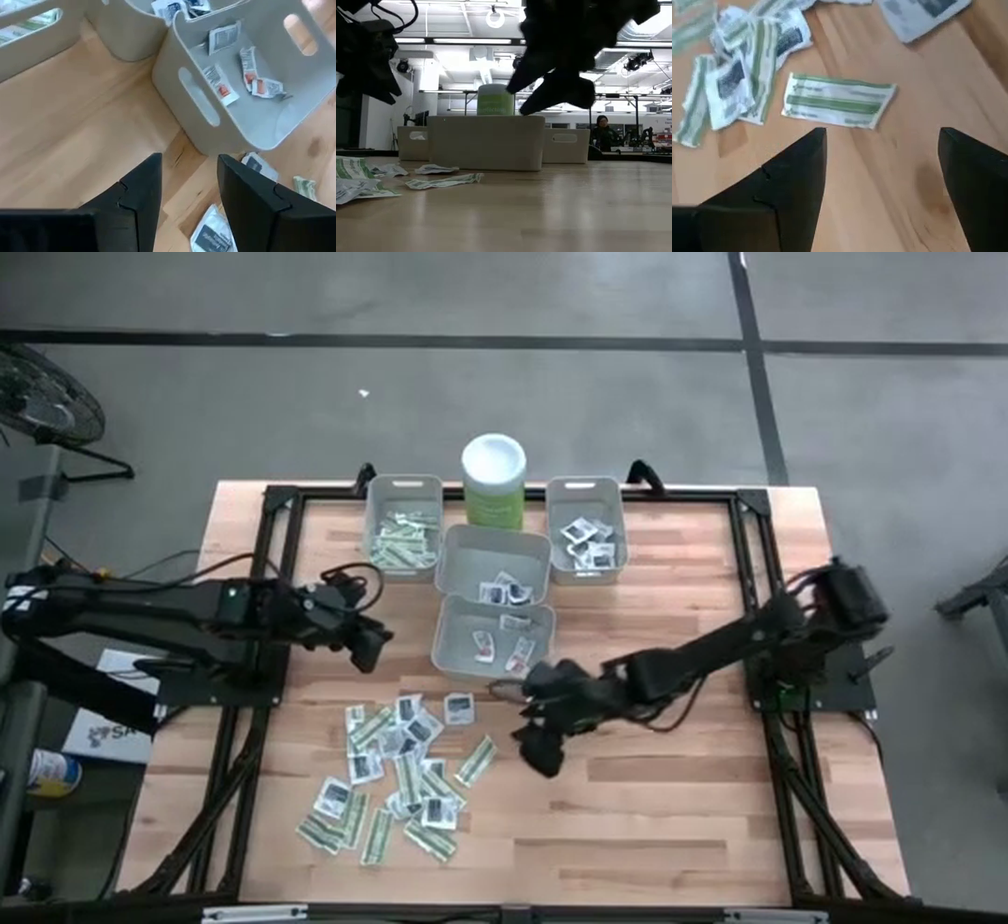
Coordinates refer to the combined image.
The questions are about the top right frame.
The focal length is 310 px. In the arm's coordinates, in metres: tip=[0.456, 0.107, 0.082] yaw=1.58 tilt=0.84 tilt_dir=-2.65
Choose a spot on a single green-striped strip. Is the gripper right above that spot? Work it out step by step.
Single green-striped strip: at (838, 103)
Spot straight below the gripper: (942, 162)
Gap right in the picture ~ -0.068 m
Gap up in the picture ~ 0.044 m
Picture right, in the arm's axes = (cos(yaw), sin(yaw)) = (cos(1.58), sin(1.58)) = (-0.009, 1.000)
Picture up, in the arm's axes = (-sin(yaw), cos(yaw)) = (-1.000, -0.009)
Move = gap right * picture right + gap up * picture up = -0.068 * (-0.009, 1.000) + 0.044 * (-1.000, -0.009) = (-0.043, -0.068) m
New position = tip + move = (0.456, 0.107) + (-0.043, -0.068) = (0.413, 0.039) m
Distance to move = sqrt((-0.043)**2 + (-0.068)**2) = 0.080 m
Lined up (within 0.02 m)? 0.080 >= 0.02, so no
